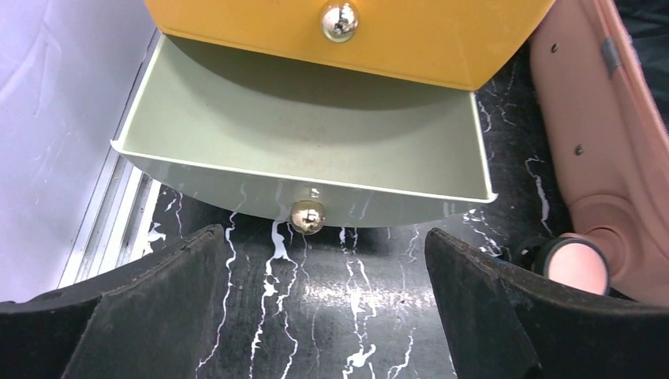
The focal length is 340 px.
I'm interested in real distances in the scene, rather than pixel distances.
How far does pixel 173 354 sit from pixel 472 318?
9.2 centimetres

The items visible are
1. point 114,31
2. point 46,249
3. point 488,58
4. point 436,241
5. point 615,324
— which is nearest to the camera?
point 615,324

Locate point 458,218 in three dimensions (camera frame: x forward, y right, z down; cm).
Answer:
(30.4, 11.7, 2.3)

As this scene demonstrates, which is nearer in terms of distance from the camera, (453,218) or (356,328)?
(356,328)

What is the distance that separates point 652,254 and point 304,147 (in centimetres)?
25.8

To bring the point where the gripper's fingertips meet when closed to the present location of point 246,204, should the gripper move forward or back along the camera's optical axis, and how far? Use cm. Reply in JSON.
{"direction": "forward", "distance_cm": 7.8}

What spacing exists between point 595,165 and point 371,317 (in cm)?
21.8

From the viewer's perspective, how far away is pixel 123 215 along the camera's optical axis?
0.263 meters

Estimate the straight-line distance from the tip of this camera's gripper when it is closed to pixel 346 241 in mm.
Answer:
131

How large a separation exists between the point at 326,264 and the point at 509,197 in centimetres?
19.1

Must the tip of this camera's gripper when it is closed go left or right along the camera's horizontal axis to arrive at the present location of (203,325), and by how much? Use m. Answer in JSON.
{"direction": "left", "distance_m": 0.045}

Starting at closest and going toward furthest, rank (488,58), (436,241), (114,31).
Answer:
(436,241) < (488,58) < (114,31)

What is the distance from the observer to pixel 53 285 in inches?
9.70

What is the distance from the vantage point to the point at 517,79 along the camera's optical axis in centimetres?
39.7

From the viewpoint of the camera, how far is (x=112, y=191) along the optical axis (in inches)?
10.93

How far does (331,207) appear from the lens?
21.7 cm

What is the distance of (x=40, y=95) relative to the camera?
0.221 meters

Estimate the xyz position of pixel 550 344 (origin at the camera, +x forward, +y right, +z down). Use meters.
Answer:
(0.067, 0.044, 0.030)

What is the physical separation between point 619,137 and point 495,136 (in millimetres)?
113

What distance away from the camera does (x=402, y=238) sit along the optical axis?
0.943ft

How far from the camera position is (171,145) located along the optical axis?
0.220m

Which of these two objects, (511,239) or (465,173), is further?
(511,239)

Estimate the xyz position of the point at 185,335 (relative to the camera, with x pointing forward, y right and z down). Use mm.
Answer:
(112, -47, 47)

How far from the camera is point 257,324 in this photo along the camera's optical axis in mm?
241

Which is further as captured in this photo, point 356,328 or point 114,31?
point 114,31

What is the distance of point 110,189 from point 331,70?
0.212 m

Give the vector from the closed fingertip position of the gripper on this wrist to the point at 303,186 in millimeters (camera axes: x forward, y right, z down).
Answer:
(45, -12, -21)
